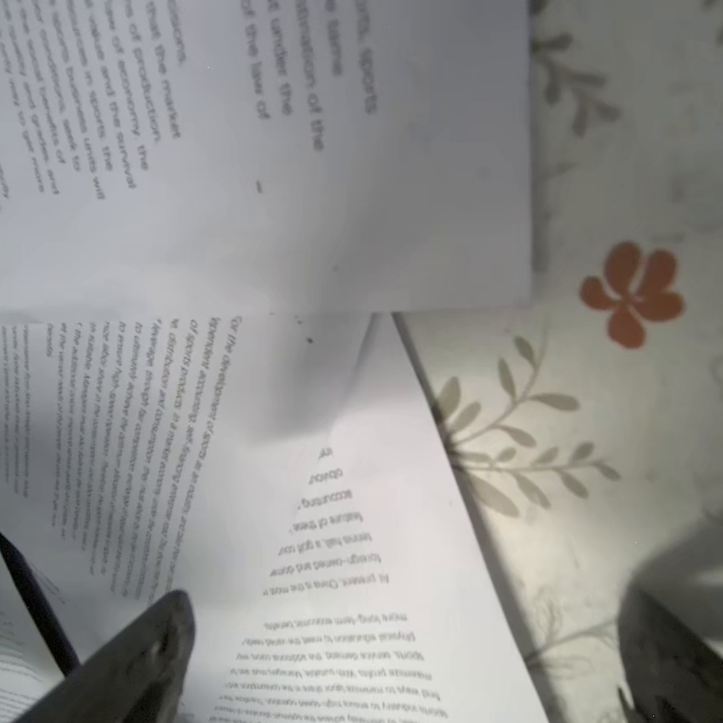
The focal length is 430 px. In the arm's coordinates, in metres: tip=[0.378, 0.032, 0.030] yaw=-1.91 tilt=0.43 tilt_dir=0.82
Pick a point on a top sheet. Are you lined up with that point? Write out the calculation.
Top sheet: pixel (80, 157)
Going straight down, the gripper lands at: (433, 552)
Error right in the image: about -0.103 m
Error up in the image: about 0.095 m
Image right, in the arm's axes = (cos(yaw), sin(yaw)) = (cos(-1.91), sin(-1.91)) = (-0.333, -0.943)
Image up, in the arm's axes = (-sin(yaw), cos(yaw)) = (0.943, -0.333)
Move = error right * image right + error up * image up = -0.103 * (-0.333, -0.943) + 0.095 * (0.943, -0.333) = (0.124, 0.065) m
Goal = tip + move = (0.378, 0.032) + (0.124, 0.065) = (0.502, 0.097) m
Distance to move = sqrt(0.124^2 + 0.065^2) = 0.140 m
Lined up (within 0.02 m)? 0.140 >= 0.02, so no
